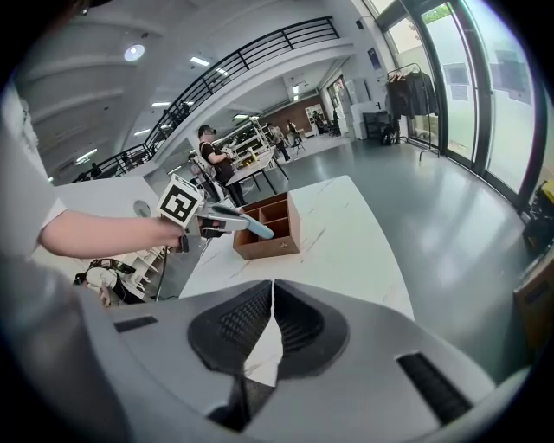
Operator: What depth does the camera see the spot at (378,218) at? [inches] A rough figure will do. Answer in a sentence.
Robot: Looking through the camera, the spot at (378,218) is about 48 in away.
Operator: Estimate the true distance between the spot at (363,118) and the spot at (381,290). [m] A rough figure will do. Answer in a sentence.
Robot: The distance from the spot at (363,118) to the spot at (381,290) is 4.03 m.
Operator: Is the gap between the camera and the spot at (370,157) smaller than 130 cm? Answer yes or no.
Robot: No.
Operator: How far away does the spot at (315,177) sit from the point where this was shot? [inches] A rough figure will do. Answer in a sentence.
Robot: The z-distance from the camera to the spot at (315,177) is 101 in.
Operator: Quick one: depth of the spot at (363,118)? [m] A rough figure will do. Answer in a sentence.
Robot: The estimated depth of the spot at (363,118) from the camera is 2.46 m.
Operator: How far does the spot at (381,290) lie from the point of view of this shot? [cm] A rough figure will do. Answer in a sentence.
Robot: From the lens, the spot at (381,290) is about 20 cm away.
